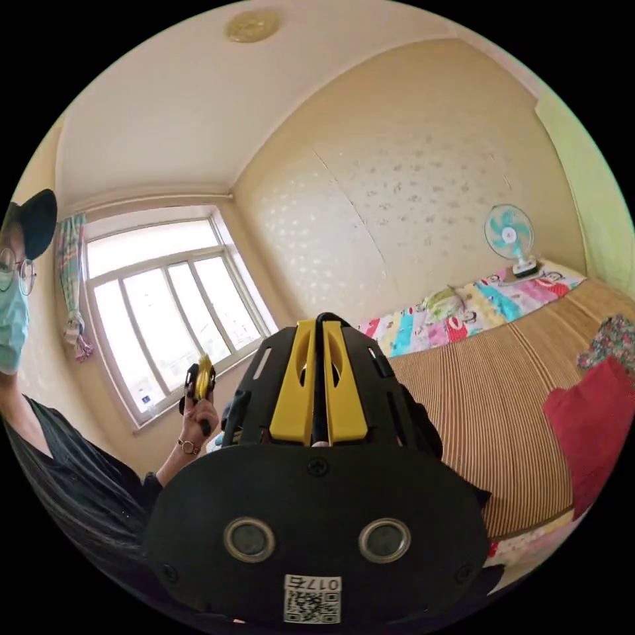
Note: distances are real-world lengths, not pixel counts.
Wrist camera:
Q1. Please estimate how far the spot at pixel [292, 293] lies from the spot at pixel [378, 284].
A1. 3.6ft

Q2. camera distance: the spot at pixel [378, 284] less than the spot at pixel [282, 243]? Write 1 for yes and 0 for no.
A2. 1

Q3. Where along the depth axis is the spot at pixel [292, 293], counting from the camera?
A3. 7.6ft

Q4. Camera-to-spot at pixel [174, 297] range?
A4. 5.4ft

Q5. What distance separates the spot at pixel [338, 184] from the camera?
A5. 4.9ft

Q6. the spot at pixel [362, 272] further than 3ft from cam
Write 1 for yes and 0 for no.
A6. 1

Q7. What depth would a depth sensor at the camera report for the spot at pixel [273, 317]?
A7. 7.5ft

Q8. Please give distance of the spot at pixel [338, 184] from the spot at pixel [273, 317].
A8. 5.5ft

